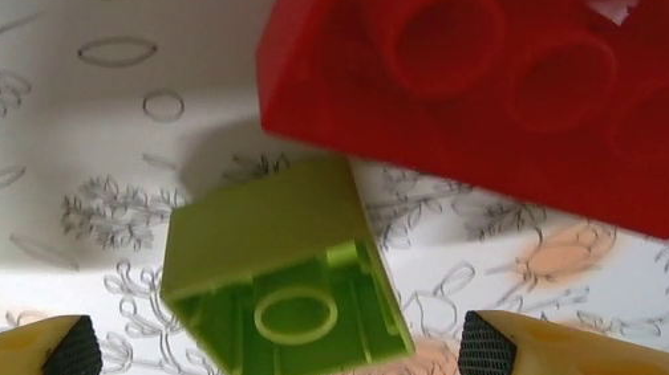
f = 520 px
Question: Which direction, right or left, is a sideways-moving arm going if it passes over the red lego near [485, 49] before the overturned green lego near [284, 293]?
Answer: Left

Question: If you slide a sheet of paper down over the printed photo from its top edge, which of the red lego near [485, 49] or the overturned green lego near [284, 293] gets hidden first?
Answer: The red lego

